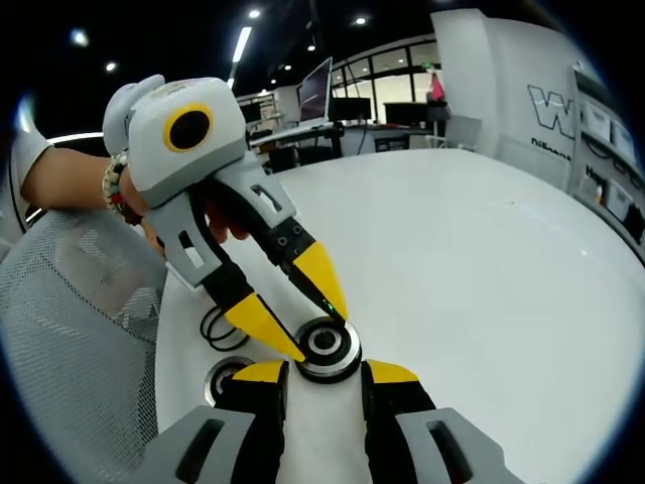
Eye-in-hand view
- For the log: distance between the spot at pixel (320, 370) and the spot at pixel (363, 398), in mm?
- 29 mm
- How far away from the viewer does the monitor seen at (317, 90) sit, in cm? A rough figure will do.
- 56 cm
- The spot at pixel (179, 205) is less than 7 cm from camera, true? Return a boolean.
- false
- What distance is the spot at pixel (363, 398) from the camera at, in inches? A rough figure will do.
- 4 in
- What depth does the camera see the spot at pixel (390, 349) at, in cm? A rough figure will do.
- 13 cm
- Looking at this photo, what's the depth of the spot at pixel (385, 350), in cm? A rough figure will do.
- 13 cm
